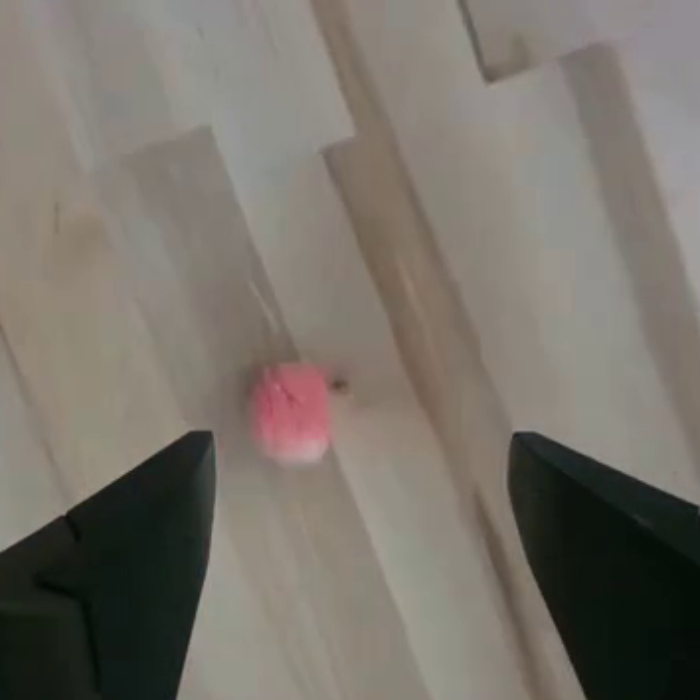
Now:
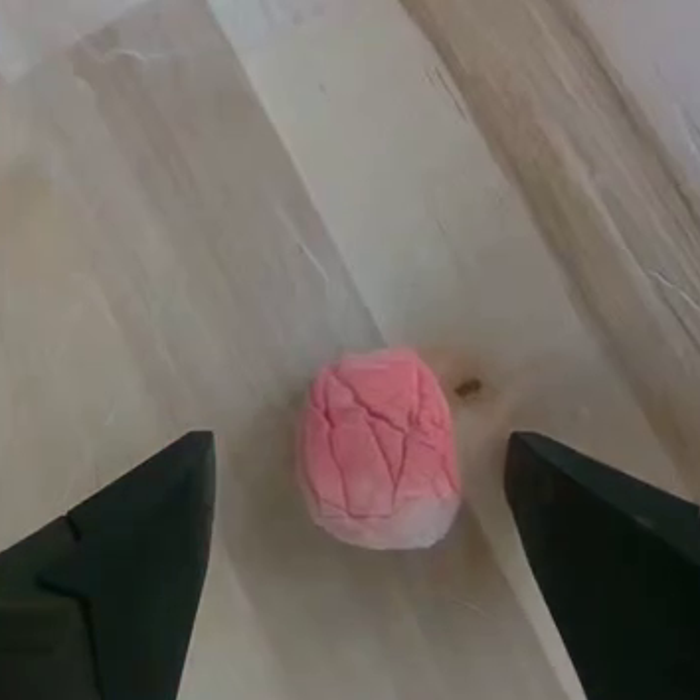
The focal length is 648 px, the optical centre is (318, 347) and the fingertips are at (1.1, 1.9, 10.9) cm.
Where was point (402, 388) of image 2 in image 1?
[306, 385]
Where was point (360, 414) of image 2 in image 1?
[284, 397]
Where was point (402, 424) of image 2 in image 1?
[305, 404]
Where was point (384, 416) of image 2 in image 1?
[296, 399]
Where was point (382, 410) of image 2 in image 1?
[295, 396]
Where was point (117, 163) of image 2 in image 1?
[151, 230]
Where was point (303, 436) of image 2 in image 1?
[256, 407]
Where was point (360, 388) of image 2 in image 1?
[285, 384]
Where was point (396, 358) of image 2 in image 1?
[305, 369]
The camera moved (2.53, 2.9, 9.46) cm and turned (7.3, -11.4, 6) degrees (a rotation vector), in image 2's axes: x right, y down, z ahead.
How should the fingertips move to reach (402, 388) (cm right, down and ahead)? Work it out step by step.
In image 1: (306, 385)
Lens distortion: small
Corrected for the turn = (306, 385) rotated by (-7.3, 11.4, -6) degrees = (446, 465)
Parallax in y = 465 − 388 = 77 px
Pixels from centre = 465 − 347 = 118 px
Depth = (focal length × move down − pixels from centre × move ahead) ÷ parallax = (648 × 2.9 − 118 × 9.46) ÷ 77 = (1879.2 − 1116.28) ÷ 77 = 762.92 ÷ 77 = 9.9 cm
Right of the camera = (x − centre x) × depth ÷ focal length = (402 − 318) × 9.9 ÷ 648 = 1.3 cm
Down from the camera = (y − centre y) × depth ÷ focal length = (388 − 347) × 9.9 ÷ 648 = 0.6 cm
From the fingertips = (right, down, depth) − fingertips = (1.3, 0.6, 9.9) − (1.1, 1.9, 10.9) = (0.2, -1.3, -1.0) cm
Between the fingers? maybe
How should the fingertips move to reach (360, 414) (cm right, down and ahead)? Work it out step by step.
In image 1: (284, 397)
Lens distortion: small
Corrected for the turn = (284, 397) rotated by (-7.3, 11.4, -6) degrees = (424, 479)
Parallax in y = 479 − 414 = 65 px
Pixels from centre = 479 − 347 = 132 px
Depth = (focal length × move down − pixels from centre × move ahead) ÷ parallax = (648 × 2.9 − 132 × 9.46) ÷ 65 = (1879.2 − 1248.72) ÷ 65 = 630.48 ÷ 65 = 9.7 cm
Right of the camera = (x − centre x) × depth ÷ focal length = (360 − 318) × 9.7 ÷ 648 = 0.6 cm
Down from the camera = (y − centre y) × depth ÷ focal length = (414 − 347) × 9.7 ÷ 648 = 1.0 cm
From the fingertips = (right, down, depth) − fingertips = (0.6, 1.0, 9.7) − (1.1, 1.9, 10.9) = (-0.5, -0.9, -1.2) cm
Between the fingers? maybe
